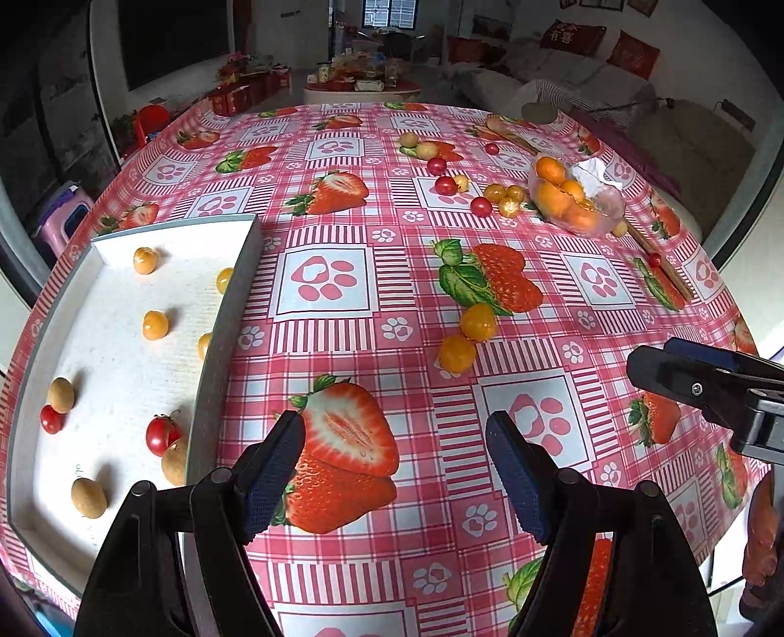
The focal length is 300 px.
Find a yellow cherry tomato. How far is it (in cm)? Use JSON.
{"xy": [477, 321], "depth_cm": 18.1}
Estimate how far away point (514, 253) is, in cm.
24.7
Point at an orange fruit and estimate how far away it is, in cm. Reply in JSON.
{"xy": [551, 169], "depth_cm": 26.8}
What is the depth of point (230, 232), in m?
0.206
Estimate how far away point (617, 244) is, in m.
0.288
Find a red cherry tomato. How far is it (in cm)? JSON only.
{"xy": [161, 429], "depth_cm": 12.1}
